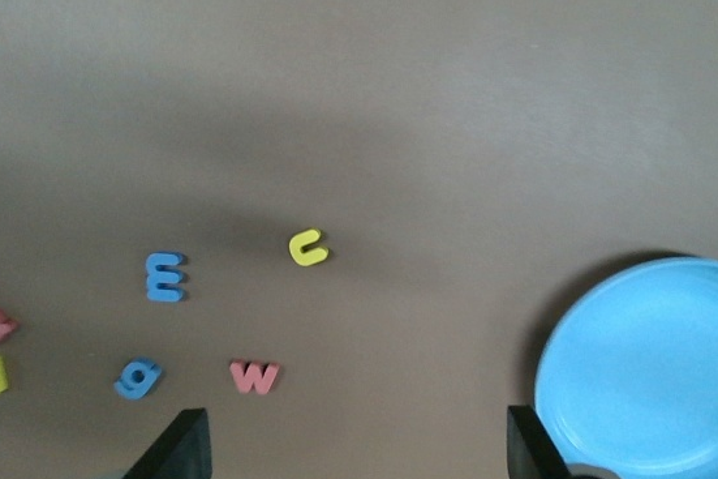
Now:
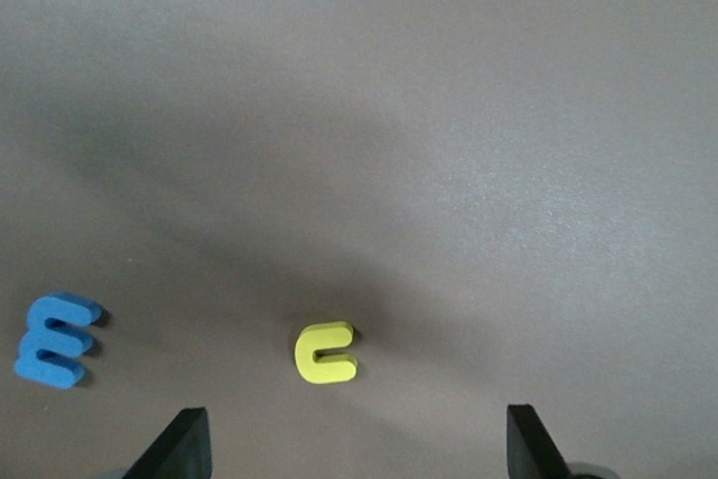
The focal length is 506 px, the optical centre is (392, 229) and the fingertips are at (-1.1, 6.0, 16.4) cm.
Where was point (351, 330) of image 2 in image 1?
[319, 232]
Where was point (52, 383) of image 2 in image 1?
[169, 299]
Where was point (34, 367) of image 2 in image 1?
[157, 293]
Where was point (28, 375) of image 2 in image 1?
[155, 298]
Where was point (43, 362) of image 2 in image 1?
[161, 289]
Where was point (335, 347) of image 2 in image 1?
[312, 242]
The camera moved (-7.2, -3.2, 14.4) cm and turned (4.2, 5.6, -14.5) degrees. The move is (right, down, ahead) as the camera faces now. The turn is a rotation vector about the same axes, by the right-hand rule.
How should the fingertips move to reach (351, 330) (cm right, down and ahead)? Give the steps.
Same point in image 1: (319, 232)
Lens distortion: small
Without the rotation = (319, 232) rotated by (-4.2, -5.6, 14.5) degrees = (265, 244)
Parallax in x = 265 − 351 = -86 px
Pixels from centre = 265 − 392 = -127 px
Depth = (focal length × move right − pixels from centre × move ahead) ÷ parallax = (506 × (-7.2) − (-127) × 14.4) ÷ (-86) = (-3643.2 − (-1828.8)) ÷ (-86) = -1814.4 ÷ (-86) = 21.1 cm
Right of the camera = (x − centre x) × depth ÷ focal length = (351 − 392) × 21.1 ÷ 506 = -1.7 cm
Down from the camera = (y − centre y) × depth ÷ focal length = (330 − 229) × 21.1 ÷ 506 = 4.2 cm
Offset = (right, down, depth) − fingertips = (-1.7, 4.2, 21.1) − (-1.1, 6.0, 16.4) = (-0.6, -1.8, 4.7) cm
Between the fingers? no
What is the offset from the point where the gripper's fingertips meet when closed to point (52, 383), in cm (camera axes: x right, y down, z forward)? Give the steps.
Same point in image 1: (169, 299)
Lens distortion: small
Without the rotation = (169, 299) rotated by (-4.2, -5.6, 14.5) degrees = (89, 273)
Parallax in y = 273 − 383 = -110 px
Pixels from centre = 273 − 229 = 44 px
Depth = (focal length × move down − pixels from centre × move ahead) ÷ parallax = (506 × (-3.2) − 44 × 14.4) ÷ (-110) = (-1619.2 − 633.6) ÷ (-110) = -2252.8 ÷ (-110) = 20.5 cm
Right of the camera = (x − centre x) × depth ÷ focal length = (52 − 392) × 20.5 ÷ 506 = -13.8 cm
Down from the camera = (y − centre y) × depth ÷ focal length = (383 − 229) × 20.5 ÷ 506 = 6.2 cm
Offset = (right, down, depth) − fingertips = (-13.8, 6.2, 20.5) − (-1.1, 6.0, 16.4) = (-12.7, 0.2, 4.1) cm
Between the fingers? no
